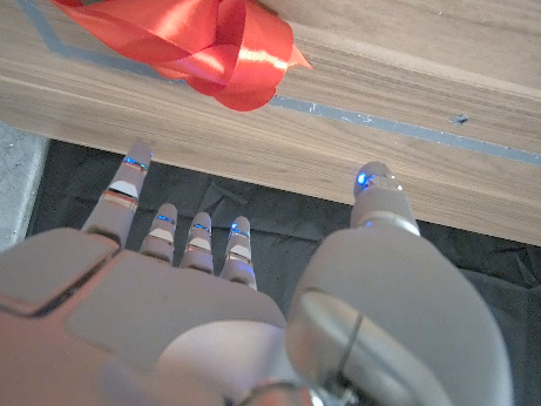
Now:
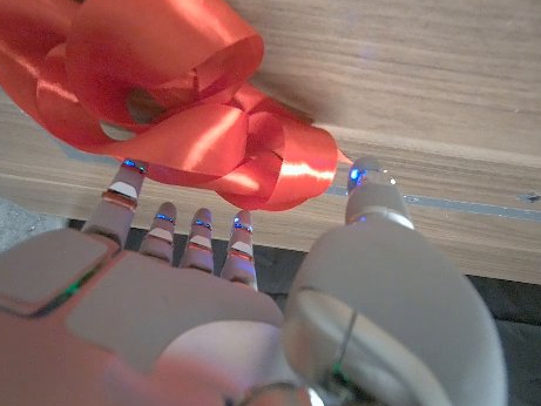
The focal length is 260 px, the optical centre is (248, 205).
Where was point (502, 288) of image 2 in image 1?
[449, 236]
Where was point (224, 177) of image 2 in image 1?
[194, 56]
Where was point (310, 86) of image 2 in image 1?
out of view
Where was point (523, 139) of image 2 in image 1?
[448, 47]
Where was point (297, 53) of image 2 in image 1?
out of view
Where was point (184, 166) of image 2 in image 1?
[158, 31]
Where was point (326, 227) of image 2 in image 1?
[295, 155]
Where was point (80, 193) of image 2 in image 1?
[60, 101]
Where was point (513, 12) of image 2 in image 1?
out of view
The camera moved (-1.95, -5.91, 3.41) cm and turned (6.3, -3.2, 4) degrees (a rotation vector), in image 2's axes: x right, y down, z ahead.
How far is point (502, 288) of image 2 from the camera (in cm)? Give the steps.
In image 1: (449, 236)
Lens distortion: small, but non-square pixels can throw off triangulation
Estimated depth: about 56.5 cm
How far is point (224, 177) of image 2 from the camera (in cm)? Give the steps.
In image 1: (194, 56)
Lens distortion: small, but non-square pixels can throw off triangulation
Estimated depth: about 16.4 cm
